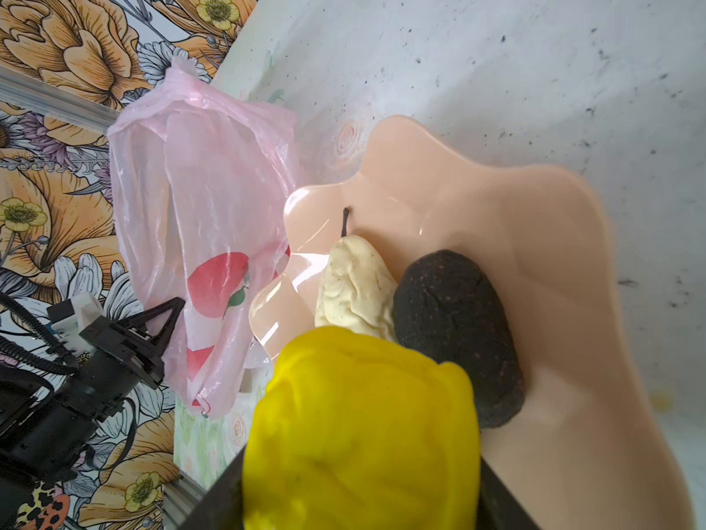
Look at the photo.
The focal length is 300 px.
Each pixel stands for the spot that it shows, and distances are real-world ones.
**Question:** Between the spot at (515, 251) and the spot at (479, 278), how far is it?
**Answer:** 2.1 centimetres.

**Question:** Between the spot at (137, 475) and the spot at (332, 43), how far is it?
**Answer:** 76.8 centimetres.

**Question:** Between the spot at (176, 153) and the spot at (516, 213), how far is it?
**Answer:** 22.4 centimetres.

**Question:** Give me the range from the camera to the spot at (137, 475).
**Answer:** 57.5 centimetres.

